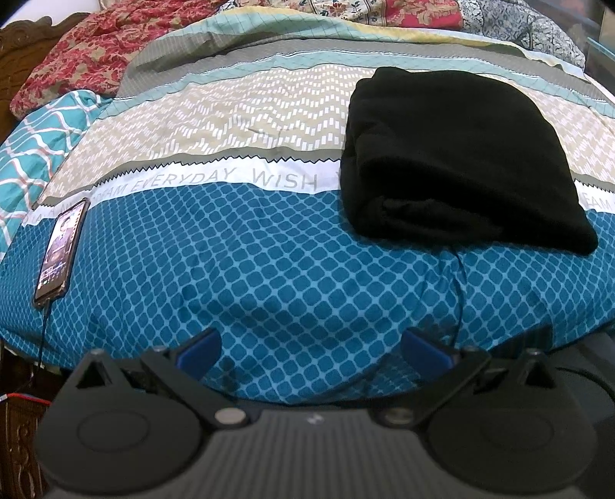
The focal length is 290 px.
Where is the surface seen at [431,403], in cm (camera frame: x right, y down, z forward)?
(3.0, 3.6, 6.3)

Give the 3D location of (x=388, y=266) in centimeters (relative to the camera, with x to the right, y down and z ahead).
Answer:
(5.0, 0.2, 18.9)

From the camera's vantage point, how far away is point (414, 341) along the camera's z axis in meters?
0.119

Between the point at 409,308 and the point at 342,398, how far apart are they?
74 mm

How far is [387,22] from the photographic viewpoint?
0.496 metres

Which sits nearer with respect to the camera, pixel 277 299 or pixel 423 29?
pixel 277 299

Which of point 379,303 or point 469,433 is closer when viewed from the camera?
point 469,433

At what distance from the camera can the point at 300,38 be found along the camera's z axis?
19.95 inches

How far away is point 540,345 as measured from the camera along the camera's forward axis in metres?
0.163

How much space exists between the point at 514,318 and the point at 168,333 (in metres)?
0.246

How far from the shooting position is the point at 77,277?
8.88 inches

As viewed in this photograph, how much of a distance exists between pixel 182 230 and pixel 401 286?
0.182 metres

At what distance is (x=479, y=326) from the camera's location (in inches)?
6.51

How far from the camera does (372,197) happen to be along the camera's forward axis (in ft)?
0.609

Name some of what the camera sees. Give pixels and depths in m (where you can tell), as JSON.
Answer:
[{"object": "patterned bedspread", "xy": [269, 269], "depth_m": 0.193}, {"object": "phone", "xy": [60, 253]}, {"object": "black pants", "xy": [457, 154], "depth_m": 0.173}]

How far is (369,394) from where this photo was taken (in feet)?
0.578

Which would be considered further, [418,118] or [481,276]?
[418,118]

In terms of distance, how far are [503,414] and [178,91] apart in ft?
2.107
